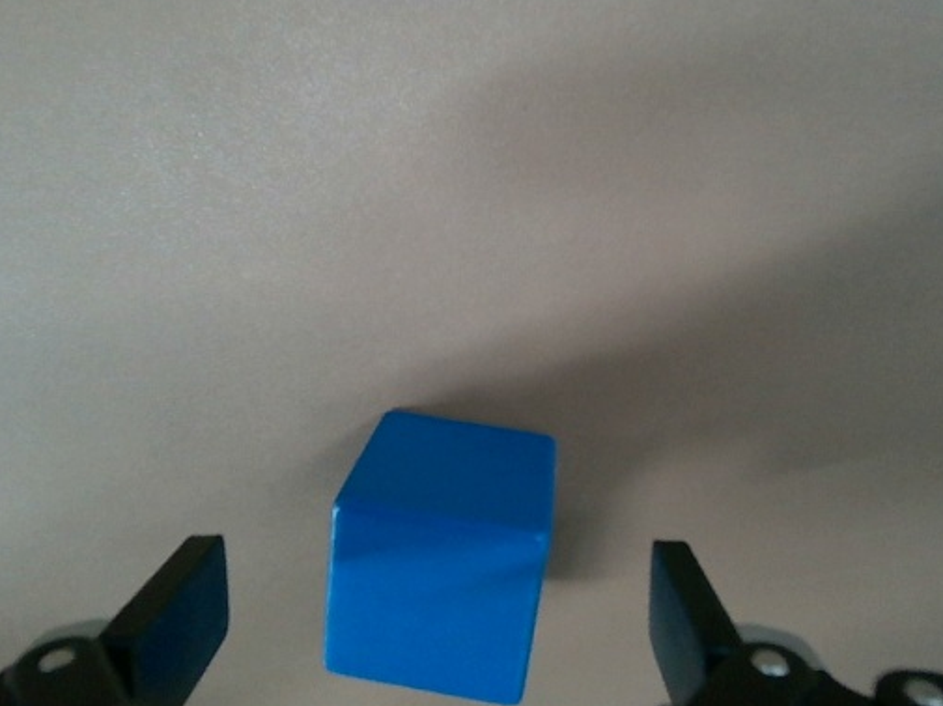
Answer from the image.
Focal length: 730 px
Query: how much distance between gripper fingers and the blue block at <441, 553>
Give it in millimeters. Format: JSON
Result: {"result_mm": 5}
